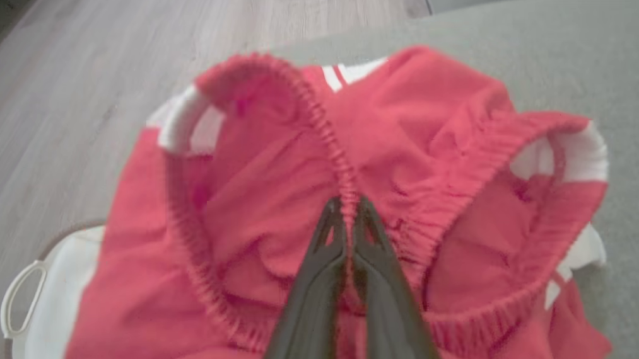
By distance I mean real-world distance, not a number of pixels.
> Now find how far the spot at (69, 23) is from the spot at (267, 218). Tell me briefly.
Roughly 179 cm.
> Where in the image do you see the wooden floor, and how far from the camera (in centimeters)? (Use 'none' if it's out of view.)
(134, 33), 118 cm
